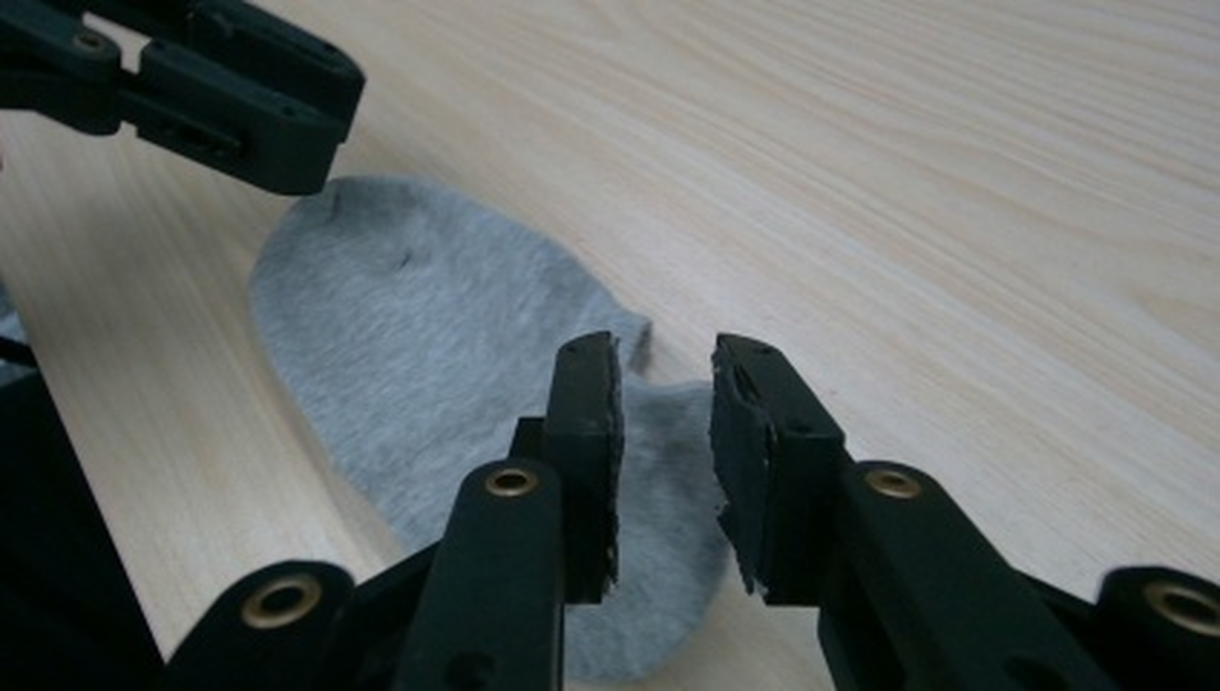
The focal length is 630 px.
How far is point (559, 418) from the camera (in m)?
0.08
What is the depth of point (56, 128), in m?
0.27
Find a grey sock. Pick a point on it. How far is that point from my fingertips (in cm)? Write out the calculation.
Where the fingertips would meet: at (658, 381), depth ≈ 11.2 cm
Grey sock: at (421, 300), depth ≈ 18.8 cm
Ahead = object depth − fingertip depth = 18.8 − 11.2 = 7.6 cm
Right of the fingertips ≈ -6.5 cm
Down from the fingertips ≈ -2.0 cm
Distance = √(ahead² + right² + down²) = √(7.6² + (-6.5)² + (-2.0)²) = 10.2 cm
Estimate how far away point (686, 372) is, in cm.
17.1
